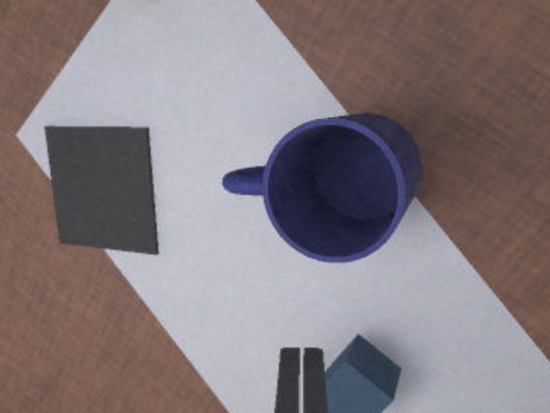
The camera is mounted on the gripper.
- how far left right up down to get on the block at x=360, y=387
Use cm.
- 3.6 cm right, 13.3 cm down
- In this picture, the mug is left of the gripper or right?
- Right
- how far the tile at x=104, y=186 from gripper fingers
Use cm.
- Approx. 27.3 cm
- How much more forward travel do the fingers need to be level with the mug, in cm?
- Approx. 16.7 cm
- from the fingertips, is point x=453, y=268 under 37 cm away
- Yes
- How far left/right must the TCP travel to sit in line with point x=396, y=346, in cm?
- 6.2 cm right
